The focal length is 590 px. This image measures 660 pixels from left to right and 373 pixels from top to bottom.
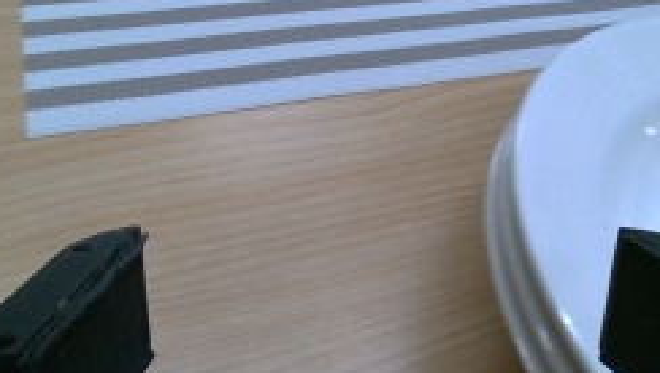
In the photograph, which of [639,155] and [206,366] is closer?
[206,366]

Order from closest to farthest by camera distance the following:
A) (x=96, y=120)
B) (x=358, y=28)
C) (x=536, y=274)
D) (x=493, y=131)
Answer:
(x=536, y=274), (x=96, y=120), (x=493, y=131), (x=358, y=28)

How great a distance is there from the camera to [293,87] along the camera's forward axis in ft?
0.795

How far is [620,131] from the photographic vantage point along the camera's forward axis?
0.181 metres

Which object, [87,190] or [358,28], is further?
[358,28]

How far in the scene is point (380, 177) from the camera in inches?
8.54

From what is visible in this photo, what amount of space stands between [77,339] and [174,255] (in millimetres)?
115

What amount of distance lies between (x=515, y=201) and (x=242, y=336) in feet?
0.280

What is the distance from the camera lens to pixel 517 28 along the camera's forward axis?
297mm

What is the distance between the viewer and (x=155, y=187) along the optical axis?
0.201 m

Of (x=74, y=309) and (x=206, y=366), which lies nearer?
(x=74, y=309)

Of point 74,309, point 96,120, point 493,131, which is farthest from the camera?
point 493,131

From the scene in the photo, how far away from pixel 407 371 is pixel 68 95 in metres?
0.160

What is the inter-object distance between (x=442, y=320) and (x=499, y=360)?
2.1cm

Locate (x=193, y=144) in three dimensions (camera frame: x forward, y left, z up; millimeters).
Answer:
(216, 50, 15)

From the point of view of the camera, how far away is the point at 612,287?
9.4 cm

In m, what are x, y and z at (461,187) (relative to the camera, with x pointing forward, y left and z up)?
(0.219, -0.049, -0.001)

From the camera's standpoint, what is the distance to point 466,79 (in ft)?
0.861

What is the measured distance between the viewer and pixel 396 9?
0.292 m

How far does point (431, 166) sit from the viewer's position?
224 millimetres

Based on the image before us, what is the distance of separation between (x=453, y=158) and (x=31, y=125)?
156 millimetres

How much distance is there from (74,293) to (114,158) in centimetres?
14.1

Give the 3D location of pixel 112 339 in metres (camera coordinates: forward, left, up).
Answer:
(0.080, 0.030, -0.021)
